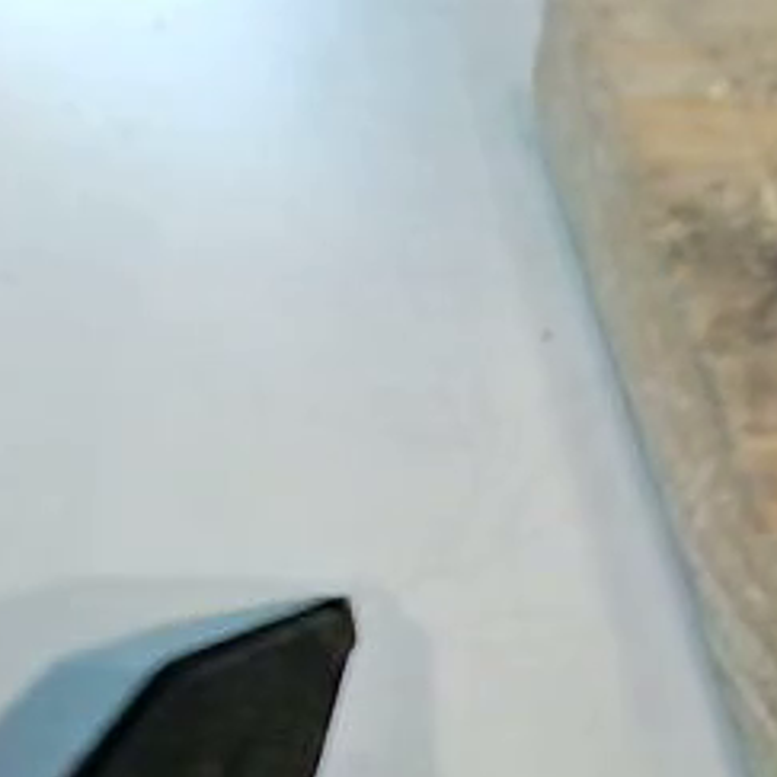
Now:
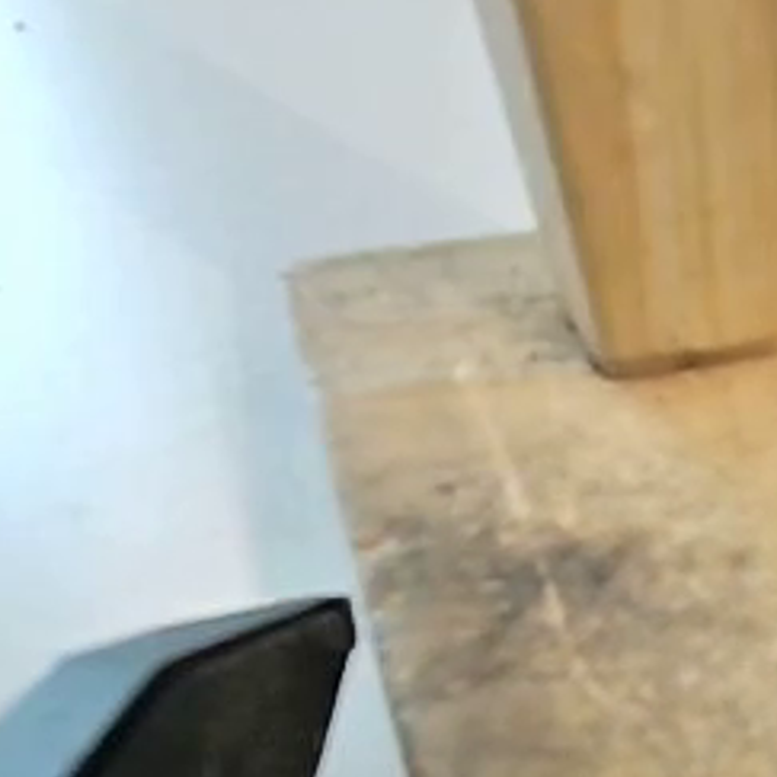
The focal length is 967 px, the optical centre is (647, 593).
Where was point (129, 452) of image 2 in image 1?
[423, 26]
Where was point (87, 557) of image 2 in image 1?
[386, 88]
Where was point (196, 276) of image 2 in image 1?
out of view
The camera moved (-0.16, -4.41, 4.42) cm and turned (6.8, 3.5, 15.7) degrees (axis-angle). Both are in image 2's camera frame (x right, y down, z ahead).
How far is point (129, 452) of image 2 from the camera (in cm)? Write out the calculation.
In image 1: (423, 26)
Lens distortion: small
Without the rotation = (423, 26) rotated by (-6.8, -3.5, -15.7) degrees = (249, 245)
Shift in y = 245 - 452 = -207 px
Pixels from centre = 245 - 593 = -348 px
Depth = (focal length * move down - pixels from centre * move ahead) / shift = (967 * (-4.41) - (-348) * 4.42) / (-207) = (-4264.47 - (-1538.16)) / (-207) = -2726.31 / (-207) = 13.2 cm
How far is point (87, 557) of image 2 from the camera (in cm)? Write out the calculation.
In image 1: (386, 88)
Lens distortion: small
Without the rotation = (386, 88) rotated by (-6.8, -3.5, -15.7) degrees = (227, 309)
Shift in y = 309 - 557 = -248 px
Pixels from centre = 309 - 593 = -284 px
Depth = (focal length * move down - pixels from centre * move ahead) / shift = (967 * (-4.41) - (-284) * 4.42) / (-248) = (-4264.47 - (-1255.28)) / (-248) = -3009.19 / (-248) = 12.1 cm
